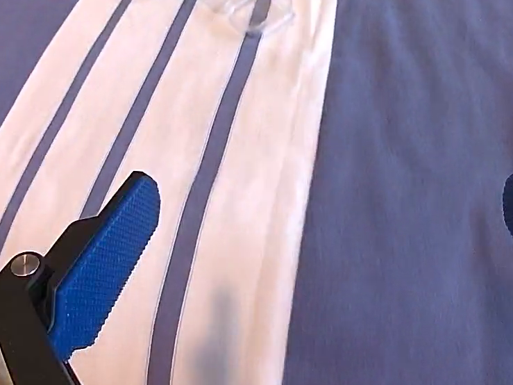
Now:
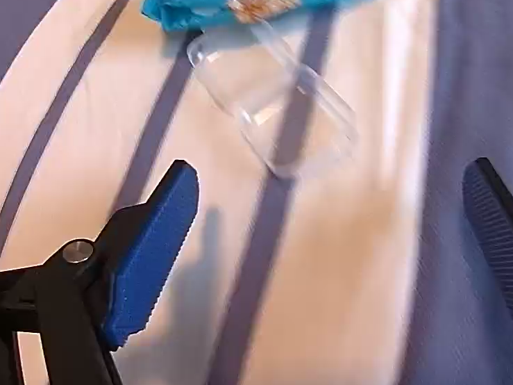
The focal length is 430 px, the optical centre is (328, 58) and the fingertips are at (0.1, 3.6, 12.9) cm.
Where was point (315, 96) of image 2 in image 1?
out of view
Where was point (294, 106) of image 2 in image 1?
[258, 4]
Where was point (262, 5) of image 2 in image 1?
out of view
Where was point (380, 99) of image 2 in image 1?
out of view
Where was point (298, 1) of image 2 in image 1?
out of view
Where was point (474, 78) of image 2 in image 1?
out of view
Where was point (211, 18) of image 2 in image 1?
out of view
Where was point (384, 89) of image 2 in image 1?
out of view
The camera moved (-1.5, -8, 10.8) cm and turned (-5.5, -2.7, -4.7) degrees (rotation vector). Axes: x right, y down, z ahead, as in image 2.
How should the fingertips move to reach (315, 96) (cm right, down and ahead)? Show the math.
Match in image 1: out of view, so can't triangulate
Depth by eye ≈ 15.8 cm
Right of the camera = (x - centre x) · depth / focal length = (315 - 328) · 15.8 / 430 = -0.5 cm
Down from the camera = (y - centre y) · depth / focal length = (96 - 58) · 15.8 / 430 = 1.4 cm
From the fingertips = (right, down, depth) - fingertips = (-0.5, 1.4, 15.8) - (0.1, 3.6, 12.9) = (-0.6, -2.2, 2.9) cm
Between the fingers? no
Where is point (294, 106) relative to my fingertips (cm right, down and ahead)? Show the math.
Match in image 1: (258, 4)
Lens distortion: small
With the camera's turn undone = (258, 4) rotated by (5.5, 2.7, 4.7) degrees = (284, -43)
Shift in y = -43 - 106 = -149 px
Pixels from centre = -43 - 58 = -101 px
Depth = (focal length · move down - pixels from centre · move ahead) / shift = (430 · (-8) - (-101) · 10.8) / (-149) = (-3440 - (-1090.8)) / (-149) = -2349.2 / (-149) = 15.8 cm
Right of the camera = (x - centre x) · depth / focal length = (294 - 328) · 15.8 / 430 = -1.2 cm
Down from the camera = (y - centre y) · depth / focal length = (106 - 58) · 15.8 / 430 = 1.8 cm
From the fingertips = (right, down, depth) - fingertips = (-1.2, 1.8, 15.8) - (0.1, 3.6, 12.9) = (-1.3, -1.8, 2.9) cm
Between the fingers? no
